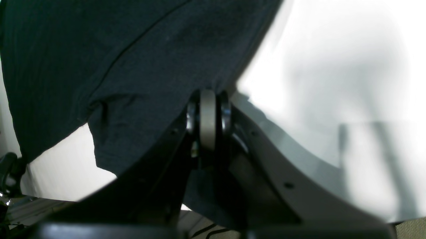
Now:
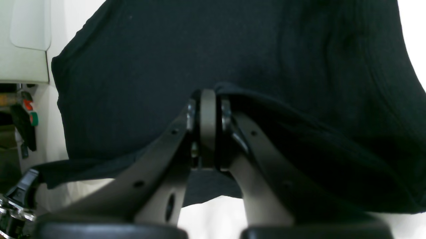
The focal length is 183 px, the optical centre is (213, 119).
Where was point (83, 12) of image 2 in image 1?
out of view
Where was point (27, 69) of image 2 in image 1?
out of view
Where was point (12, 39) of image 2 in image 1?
out of view
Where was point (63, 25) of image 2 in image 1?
out of view
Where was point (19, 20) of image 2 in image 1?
out of view
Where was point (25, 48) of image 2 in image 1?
out of view
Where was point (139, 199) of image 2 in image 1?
on the gripper
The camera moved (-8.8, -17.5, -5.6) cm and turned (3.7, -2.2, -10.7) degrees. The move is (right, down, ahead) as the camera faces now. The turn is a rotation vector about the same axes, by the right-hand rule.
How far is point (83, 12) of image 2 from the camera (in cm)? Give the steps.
Match in image 1: out of view, so can't triangulate
Depth ~ 39.9 cm
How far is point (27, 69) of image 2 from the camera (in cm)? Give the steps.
Match in image 1: out of view, so can't triangulate
Depth ~ 52.5 cm
